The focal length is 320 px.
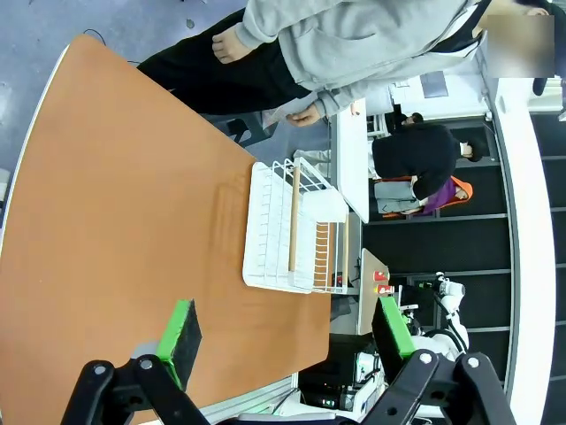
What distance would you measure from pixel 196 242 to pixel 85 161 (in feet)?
0.90

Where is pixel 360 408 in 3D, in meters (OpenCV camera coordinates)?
(0.555, 1.360, 1.960)

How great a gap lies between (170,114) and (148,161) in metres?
0.11

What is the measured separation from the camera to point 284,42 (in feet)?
2.68

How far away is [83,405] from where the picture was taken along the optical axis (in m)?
0.07

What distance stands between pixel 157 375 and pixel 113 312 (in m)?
0.40

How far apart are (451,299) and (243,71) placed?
6.121 feet

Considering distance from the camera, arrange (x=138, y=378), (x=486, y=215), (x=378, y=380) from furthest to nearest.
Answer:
(x=486, y=215)
(x=378, y=380)
(x=138, y=378)

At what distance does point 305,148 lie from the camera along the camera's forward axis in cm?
324.6

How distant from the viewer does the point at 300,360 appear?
0.98 metres

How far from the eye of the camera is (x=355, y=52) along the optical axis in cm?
77.3

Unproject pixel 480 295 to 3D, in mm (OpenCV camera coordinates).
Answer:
(3040, 1193, 4173)

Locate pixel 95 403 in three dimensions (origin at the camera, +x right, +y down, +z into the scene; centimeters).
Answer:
(-6.0, 5.9, 7.8)

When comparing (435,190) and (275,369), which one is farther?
(435,190)

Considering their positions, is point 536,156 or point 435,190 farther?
point 536,156

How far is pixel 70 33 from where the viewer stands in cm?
103.7

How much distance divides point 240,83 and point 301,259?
59.2 centimetres

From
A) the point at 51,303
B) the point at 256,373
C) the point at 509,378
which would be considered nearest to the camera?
the point at 51,303

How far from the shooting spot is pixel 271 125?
1.82m

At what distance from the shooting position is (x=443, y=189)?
120.34 inches

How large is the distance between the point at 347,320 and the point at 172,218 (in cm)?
249.6

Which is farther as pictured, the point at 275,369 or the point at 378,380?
the point at 378,380

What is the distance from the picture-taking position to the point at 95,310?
39.2 cm
